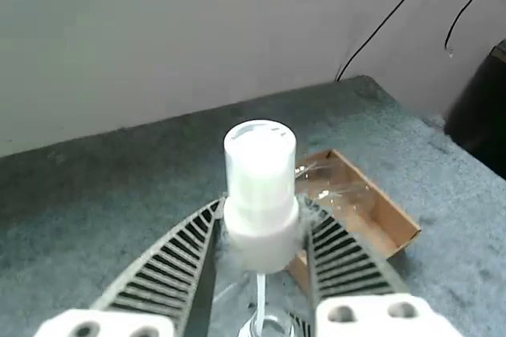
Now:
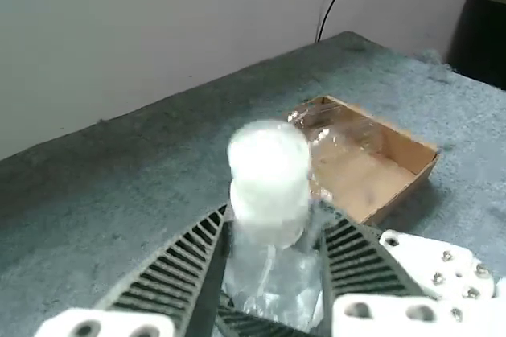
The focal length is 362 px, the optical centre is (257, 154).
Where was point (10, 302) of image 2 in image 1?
[20, 298]
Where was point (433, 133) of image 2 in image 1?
[420, 202]
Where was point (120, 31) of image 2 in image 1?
[156, 53]
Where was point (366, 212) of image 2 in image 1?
hidden
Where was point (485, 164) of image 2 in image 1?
[458, 244]
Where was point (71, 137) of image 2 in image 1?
[91, 139]
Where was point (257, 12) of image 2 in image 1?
[285, 49]
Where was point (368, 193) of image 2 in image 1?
hidden
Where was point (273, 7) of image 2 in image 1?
[300, 46]
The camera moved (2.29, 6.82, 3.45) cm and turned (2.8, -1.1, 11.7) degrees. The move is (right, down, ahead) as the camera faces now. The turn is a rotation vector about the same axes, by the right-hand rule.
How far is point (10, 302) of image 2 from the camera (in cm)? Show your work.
In image 1: (20, 298)
Lens distortion: small
Without the rotation = (20, 298) rotated by (-2.8, 1.1, -11.7) degrees = (60, 362)
Shift in y = 362 - 302 = 60 px
Pixels from centre = 362 - 154 = 208 px
Depth = (focal length × move down - pixels from centre × move ahead) / shift = (362 × 6.82 - 208 × 3.45) / 60 = (2468.84 - 717.6) / 60 = 1751.24 / 60 = 29.2 cm
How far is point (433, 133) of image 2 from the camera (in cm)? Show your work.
In image 1: (420, 202)
Lens distortion: small
Without the rotation = (420, 202) rotated by (-2.8, 1.1, -11.7) degrees = (438, 185)
Shift in y = 185 - 133 = 52 px
Pixels from centre = 185 - 154 = 31 px
Depth = (focal length × move down - pixels from centre × move ahead) / shift = (362 × 6.82 - 31 × 3.45) / 52 = (2468.84 - 106.95) / 52 = 2361.89 / 52 = 45.4 cm
